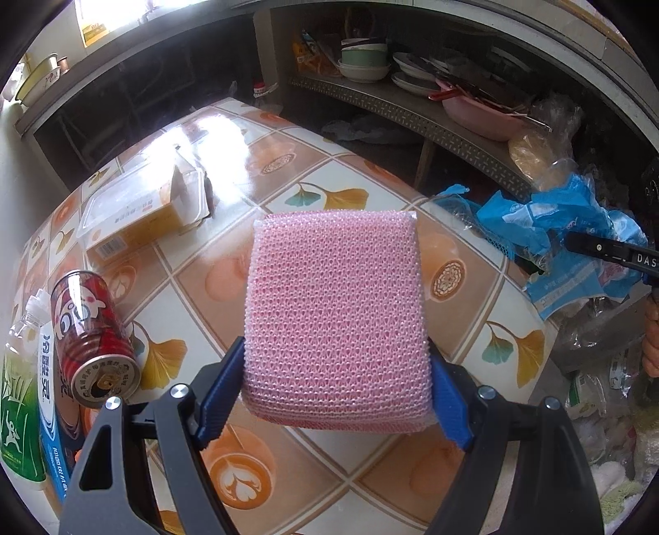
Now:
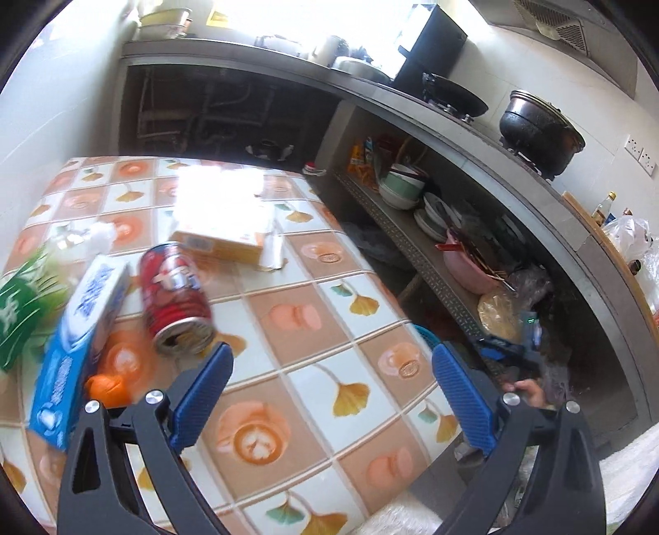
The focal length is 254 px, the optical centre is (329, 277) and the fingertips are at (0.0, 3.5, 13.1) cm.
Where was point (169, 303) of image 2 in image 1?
[63, 356]
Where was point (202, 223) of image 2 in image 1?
[107, 224]
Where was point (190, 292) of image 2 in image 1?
[73, 333]
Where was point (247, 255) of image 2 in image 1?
[162, 223]
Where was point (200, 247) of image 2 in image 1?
[115, 249]
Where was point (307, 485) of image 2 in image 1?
[322, 521]
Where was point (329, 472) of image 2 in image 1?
[349, 498]
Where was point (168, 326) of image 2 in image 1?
[72, 381]
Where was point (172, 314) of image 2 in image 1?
[69, 368]
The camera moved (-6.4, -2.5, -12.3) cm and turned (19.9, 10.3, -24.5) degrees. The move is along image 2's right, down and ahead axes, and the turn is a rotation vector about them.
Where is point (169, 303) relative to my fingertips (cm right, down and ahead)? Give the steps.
Match in image 1: (63, 356)
Lens distortion: too large to triangulate
Depth ≈ 16.6 cm
Right of the camera ≈ -12.3 cm
Down from the camera ≈ 2.0 cm
Offset = (right, down, depth) − fingertips = (-12.3, 2.0, 16.6) − (0.0, 3.5, 13.1) = (-12.3, -1.5, 3.5) cm
Would the fingertips close on that exact spot? no
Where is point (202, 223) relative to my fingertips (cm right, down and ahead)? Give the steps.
Match in image 1: (107, 224)
Lens distortion: too large to triangulate
Depth ≈ 28.6 cm
Right of the camera ≈ -16.1 cm
Down from the camera ≈ -6.8 cm
Offset = (right, down, depth) − fingertips = (-16.1, -6.8, 28.6) − (0.0, 3.5, 13.1) = (-16.1, -10.3, 15.5) cm
Would the fingertips close on that exact spot? no
